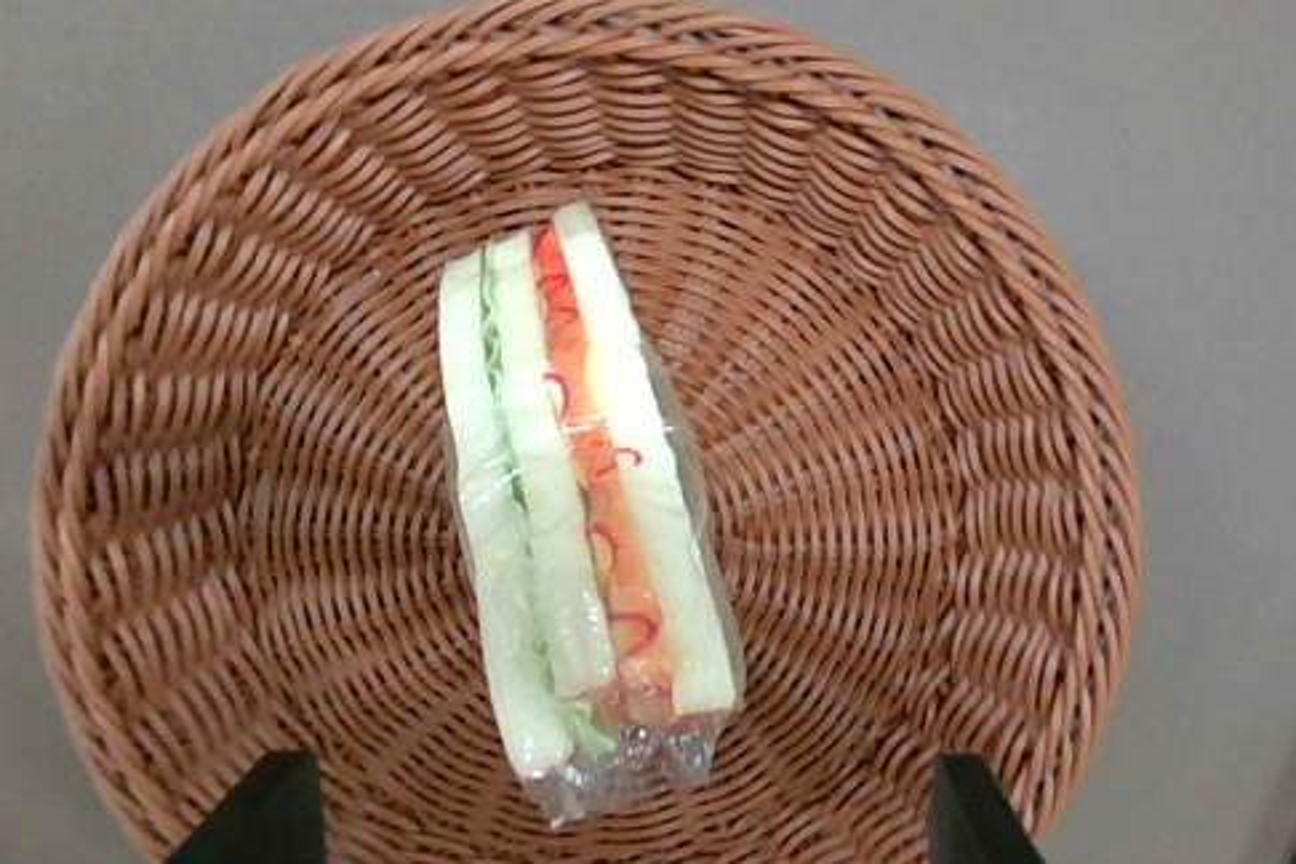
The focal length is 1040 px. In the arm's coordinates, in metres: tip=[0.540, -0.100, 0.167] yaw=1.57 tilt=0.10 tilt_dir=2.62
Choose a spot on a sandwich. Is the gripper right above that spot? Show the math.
Sandwich: pixel (580, 505)
Going straight down, the gripper lands at: (638, 694)
Offset right in the image ~ -0.013 m
Offset up in the image ~ 0.033 m
Image right, in the arm's axes = (cos(yaw), sin(yaw)) = (cos(1.57), sin(1.57)) = (0.001, 1.000)
Image up, in the arm's axes = (-sin(yaw), cos(yaw)) = (-1.000, 0.001)
Move = offset right * image right + offset up * image up = -0.013 * (0.001, 1.000) + 0.033 * (-1.000, 0.001) = (-0.033, -0.013) m
New position = tip + move = (0.540, -0.100) + (-0.033, -0.013) = (0.507, -0.113) m
Distance to move = sqrt((-0.033)**2 + (-0.013)**2) = 0.035 m
Lined up (within 0.02 m)? 0.035 >= 0.02, so no
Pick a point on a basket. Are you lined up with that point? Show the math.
Basket: pixel (918, 374)
Going straight down, the gripper lands at: (638, 694)
Offset right in the image ~ 0.085 m
Offset up in the image ~ 0.059 m
Image right, in the arm's axes = (cos(yaw), sin(yaw)) = (cos(1.57), sin(1.57)) = (0.001, 1.000)
Image up, in the arm's axes = (-sin(yaw), cos(yaw)) = (-1.000, 0.001)
Move = offset right * image right + offset up * image up = 0.085 * (0.001, 1.000) + 0.059 * (-1.000, 0.001) = (-0.059, 0.085) m
New position = tip + move = (0.540, -0.100) + (-0.059, 0.085) = (0.481, -0.015) m
Distance to move = sqrt((-0.059)**2 + 0.085**2) = 0.103 m
Lined up (within 0.02 m)? 0.103 >= 0.02, so no
